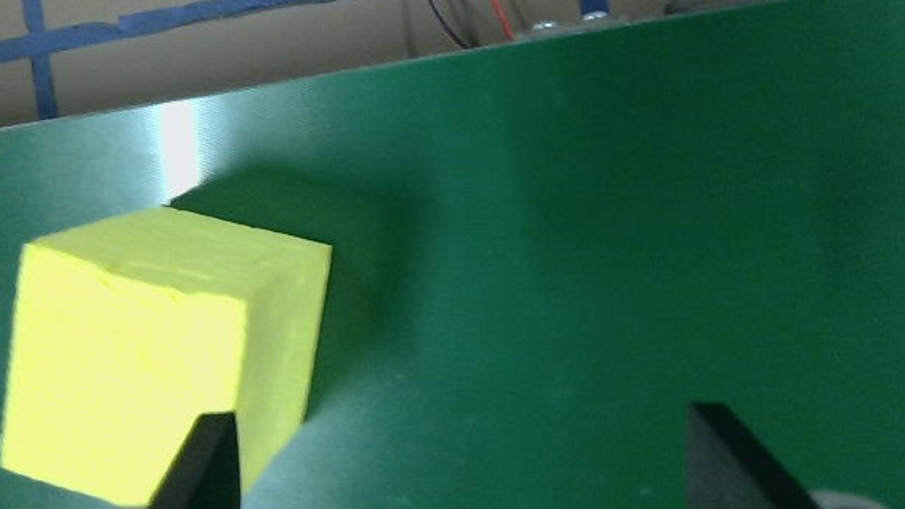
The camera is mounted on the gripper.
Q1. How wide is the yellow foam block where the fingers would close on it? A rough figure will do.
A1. 0.08 m

